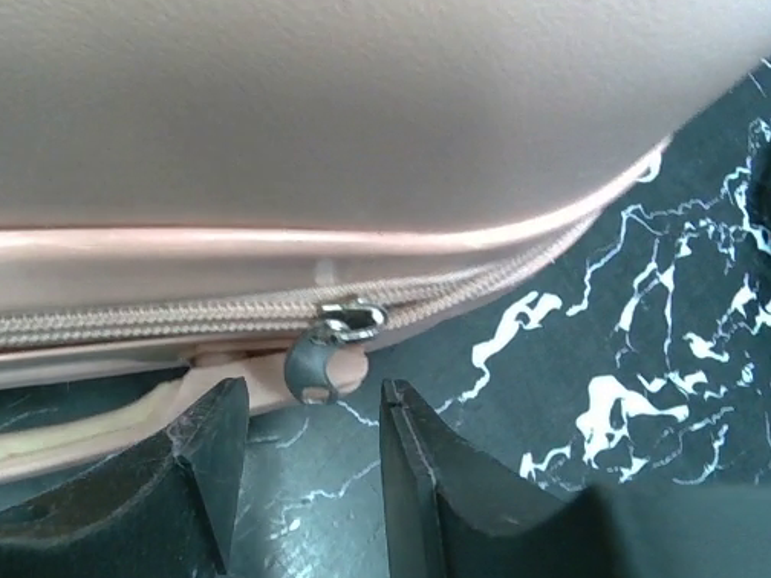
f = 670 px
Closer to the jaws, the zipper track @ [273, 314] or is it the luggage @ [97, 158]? The zipper track.
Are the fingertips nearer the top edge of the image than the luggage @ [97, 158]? No.
